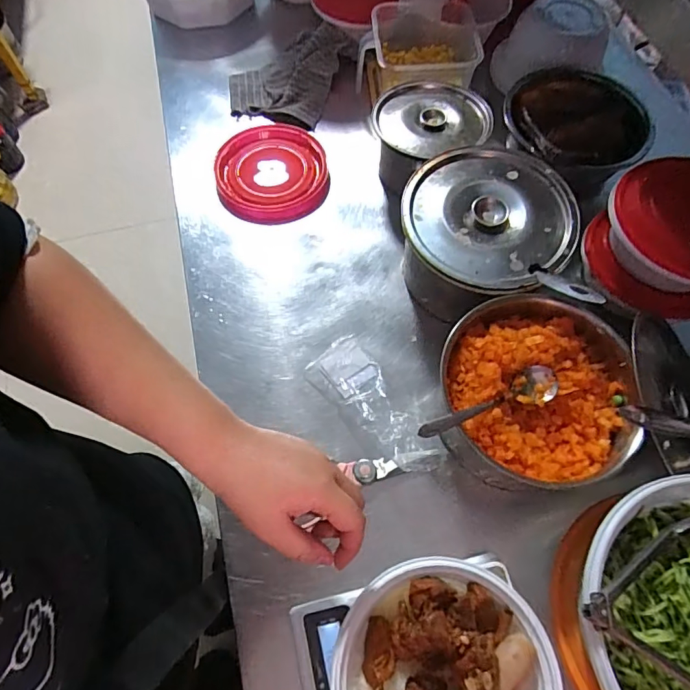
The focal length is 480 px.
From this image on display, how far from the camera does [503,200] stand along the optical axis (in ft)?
1.830

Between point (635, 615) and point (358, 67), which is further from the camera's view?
point (358, 67)

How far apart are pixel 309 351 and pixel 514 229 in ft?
0.910

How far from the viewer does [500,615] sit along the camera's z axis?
15.16 inches

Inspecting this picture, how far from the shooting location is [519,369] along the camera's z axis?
1.582 feet

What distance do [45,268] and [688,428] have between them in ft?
1.820

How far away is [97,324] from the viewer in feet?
1.124

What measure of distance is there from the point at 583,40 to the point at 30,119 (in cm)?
221.6

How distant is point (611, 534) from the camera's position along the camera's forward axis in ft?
1.331

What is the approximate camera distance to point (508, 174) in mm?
574

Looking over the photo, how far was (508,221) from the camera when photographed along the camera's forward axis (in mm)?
546

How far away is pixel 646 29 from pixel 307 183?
651 mm

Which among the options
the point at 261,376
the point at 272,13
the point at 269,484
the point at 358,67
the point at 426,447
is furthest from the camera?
the point at 272,13

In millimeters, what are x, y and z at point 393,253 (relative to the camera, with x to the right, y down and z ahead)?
(67, -124, 649)

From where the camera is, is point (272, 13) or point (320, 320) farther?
point (272, 13)

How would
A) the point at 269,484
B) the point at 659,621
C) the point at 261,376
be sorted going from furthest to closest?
1. the point at 261,376
2. the point at 659,621
3. the point at 269,484

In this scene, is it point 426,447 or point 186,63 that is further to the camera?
point 186,63

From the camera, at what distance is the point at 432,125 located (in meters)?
0.635

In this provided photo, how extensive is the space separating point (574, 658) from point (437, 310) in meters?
0.378

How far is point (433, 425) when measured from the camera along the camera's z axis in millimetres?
434

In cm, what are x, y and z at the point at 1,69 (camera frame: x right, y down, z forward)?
(-147.0, -117.8, 204.3)

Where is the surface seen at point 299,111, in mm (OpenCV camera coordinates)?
(-70, -359, 736)

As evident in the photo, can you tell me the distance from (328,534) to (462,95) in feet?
1.924
